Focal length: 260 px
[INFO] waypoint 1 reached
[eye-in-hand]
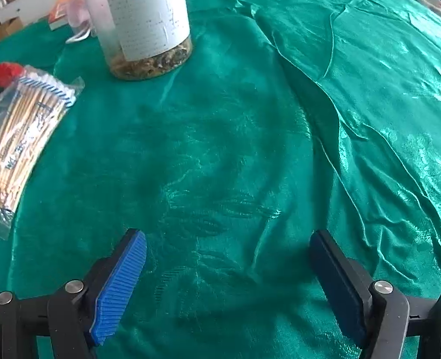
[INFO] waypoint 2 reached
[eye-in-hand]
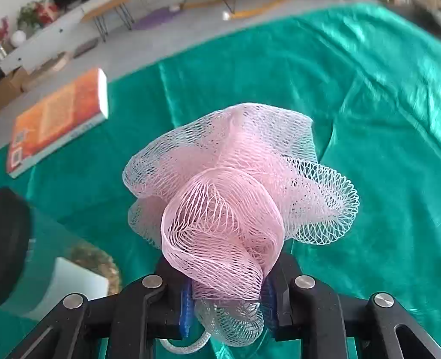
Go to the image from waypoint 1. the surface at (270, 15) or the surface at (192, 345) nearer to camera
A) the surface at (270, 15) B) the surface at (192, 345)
B
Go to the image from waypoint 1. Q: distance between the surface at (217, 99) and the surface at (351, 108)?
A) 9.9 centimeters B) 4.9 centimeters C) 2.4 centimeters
A
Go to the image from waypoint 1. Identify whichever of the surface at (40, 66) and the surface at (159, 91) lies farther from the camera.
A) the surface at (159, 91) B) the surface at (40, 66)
B
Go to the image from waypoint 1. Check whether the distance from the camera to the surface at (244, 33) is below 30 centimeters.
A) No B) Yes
B
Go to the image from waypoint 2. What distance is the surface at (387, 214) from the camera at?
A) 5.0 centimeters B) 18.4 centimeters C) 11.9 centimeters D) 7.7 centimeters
B
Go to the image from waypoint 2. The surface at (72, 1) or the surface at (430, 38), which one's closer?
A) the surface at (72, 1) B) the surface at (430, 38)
B
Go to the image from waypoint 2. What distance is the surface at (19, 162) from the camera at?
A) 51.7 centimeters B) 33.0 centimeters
B
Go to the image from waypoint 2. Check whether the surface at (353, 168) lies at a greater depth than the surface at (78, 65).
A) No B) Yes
A
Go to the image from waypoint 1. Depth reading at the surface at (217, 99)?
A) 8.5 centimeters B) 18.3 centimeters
B
